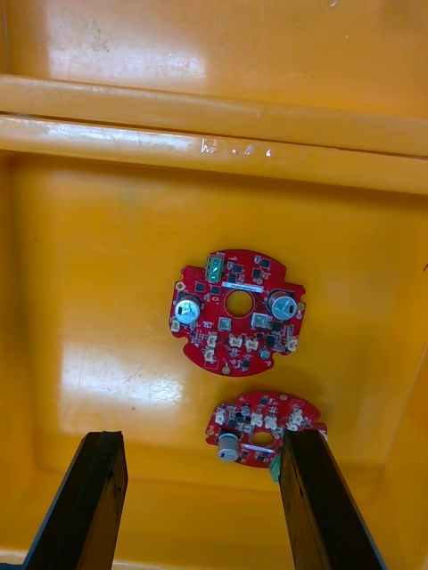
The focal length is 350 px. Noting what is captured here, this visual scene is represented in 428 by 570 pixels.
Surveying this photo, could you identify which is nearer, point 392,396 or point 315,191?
point 315,191

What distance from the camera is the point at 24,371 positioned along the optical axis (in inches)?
10.86

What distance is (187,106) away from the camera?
0.152 m

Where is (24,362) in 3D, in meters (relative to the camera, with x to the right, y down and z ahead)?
(-0.142, 0.067, 0.274)

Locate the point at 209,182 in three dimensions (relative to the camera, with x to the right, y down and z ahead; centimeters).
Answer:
(0.3, -6.0, 22.4)

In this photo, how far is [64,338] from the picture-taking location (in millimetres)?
268

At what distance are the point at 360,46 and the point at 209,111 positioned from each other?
4.47 inches

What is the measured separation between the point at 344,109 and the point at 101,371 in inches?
9.88

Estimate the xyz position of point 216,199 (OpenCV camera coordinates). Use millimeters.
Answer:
(7, -50, 228)

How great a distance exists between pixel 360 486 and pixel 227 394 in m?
0.154

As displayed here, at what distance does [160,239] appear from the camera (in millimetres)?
238

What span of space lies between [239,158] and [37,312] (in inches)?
7.55

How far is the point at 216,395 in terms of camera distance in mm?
278

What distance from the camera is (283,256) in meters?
0.238

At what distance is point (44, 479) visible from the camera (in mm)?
307

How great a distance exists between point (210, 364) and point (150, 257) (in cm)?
8.7

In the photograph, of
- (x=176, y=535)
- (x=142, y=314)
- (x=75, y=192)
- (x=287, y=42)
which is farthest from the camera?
(x=176, y=535)

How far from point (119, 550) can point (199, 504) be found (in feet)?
0.233

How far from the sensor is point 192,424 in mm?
289

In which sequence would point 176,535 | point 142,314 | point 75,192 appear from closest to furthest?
point 75,192 < point 142,314 < point 176,535

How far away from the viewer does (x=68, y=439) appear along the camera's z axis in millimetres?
302

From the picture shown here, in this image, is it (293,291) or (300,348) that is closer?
(293,291)

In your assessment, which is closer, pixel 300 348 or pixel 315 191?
pixel 315 191
